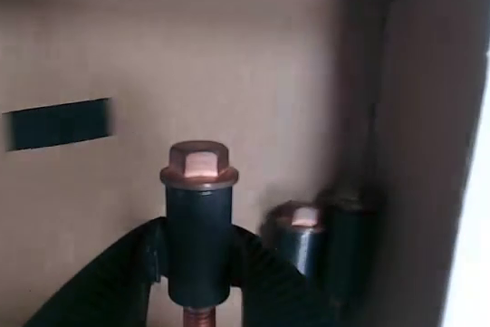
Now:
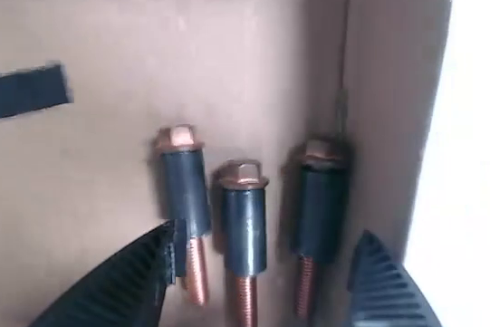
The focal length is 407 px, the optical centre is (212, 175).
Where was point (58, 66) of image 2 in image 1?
[104, 99]
